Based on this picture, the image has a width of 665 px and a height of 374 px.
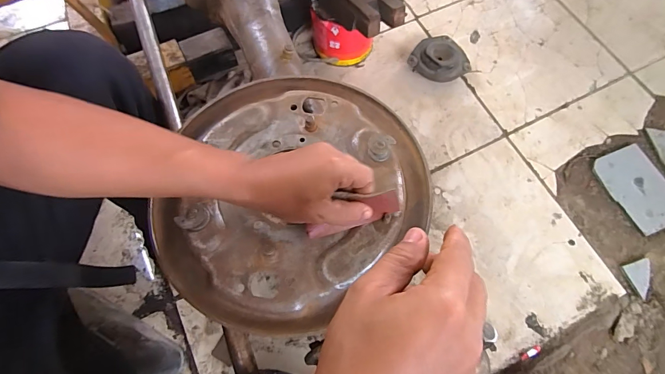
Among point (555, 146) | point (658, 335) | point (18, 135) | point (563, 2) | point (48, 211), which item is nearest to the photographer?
point (18, 135)

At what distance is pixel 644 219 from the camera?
0.77 meters

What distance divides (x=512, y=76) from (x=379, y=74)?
1.089 feet

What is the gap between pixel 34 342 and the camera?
1.187 feet

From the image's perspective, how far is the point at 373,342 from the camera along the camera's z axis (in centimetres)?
17.8

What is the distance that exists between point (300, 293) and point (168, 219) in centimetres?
16.5

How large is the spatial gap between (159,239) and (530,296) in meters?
0.68

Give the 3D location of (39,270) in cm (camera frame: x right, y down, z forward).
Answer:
(-28.0, 8.0, 35.7)

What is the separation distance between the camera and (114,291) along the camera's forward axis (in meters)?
0.71

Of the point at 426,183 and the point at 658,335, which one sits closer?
the point at 426,183

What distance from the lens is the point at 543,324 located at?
0.70m

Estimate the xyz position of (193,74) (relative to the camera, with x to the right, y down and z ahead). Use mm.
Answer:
(-280, -228, 742)

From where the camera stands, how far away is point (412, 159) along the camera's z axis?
1.437 feet

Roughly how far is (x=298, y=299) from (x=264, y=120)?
0.21m

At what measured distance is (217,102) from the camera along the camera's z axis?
1.495 ft

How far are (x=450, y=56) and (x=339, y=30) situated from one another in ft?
0.90

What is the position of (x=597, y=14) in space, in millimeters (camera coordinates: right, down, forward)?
(728, -475, 980)

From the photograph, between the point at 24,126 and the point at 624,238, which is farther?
the point at 624,238

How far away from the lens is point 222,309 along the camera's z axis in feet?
1.20

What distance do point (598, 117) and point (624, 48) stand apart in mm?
239

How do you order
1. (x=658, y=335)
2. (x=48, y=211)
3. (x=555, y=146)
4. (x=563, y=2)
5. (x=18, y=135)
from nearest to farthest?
1. (x=18, y=135)
2. (x=48, y=211)
3. (x=658, y=335)
4. (x=555, y=146)
5. (x=563, y=2)

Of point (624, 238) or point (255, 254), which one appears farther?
point (624, 238)

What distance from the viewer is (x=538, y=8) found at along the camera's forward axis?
3.294 feet
